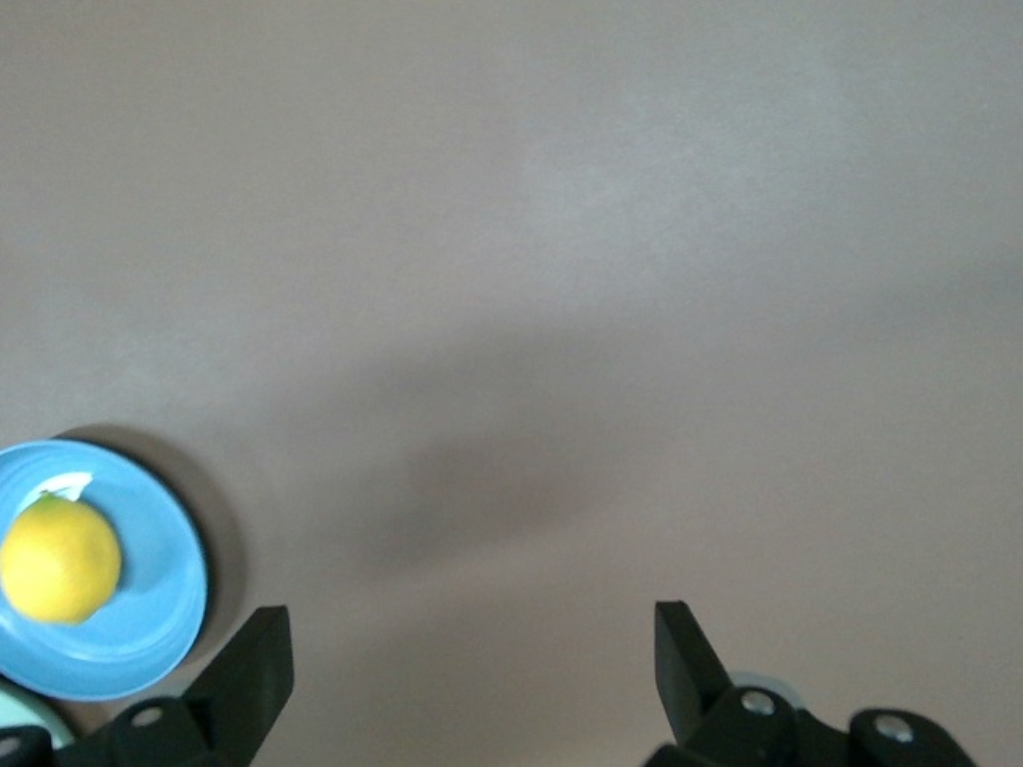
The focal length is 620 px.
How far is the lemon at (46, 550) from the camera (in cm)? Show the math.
True span ≈ 8.0 cm
Edge pixels: (15, 519), (101, 605)
Span in pixels = √((101 - 15)² + (605 - 519)²) = 122 px
Distance = focal length · true span / span in pixels = 620 · 8.0 / 122 = 40.7 cm
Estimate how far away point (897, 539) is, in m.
0.417
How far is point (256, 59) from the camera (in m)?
0.393
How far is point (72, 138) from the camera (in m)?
0.411
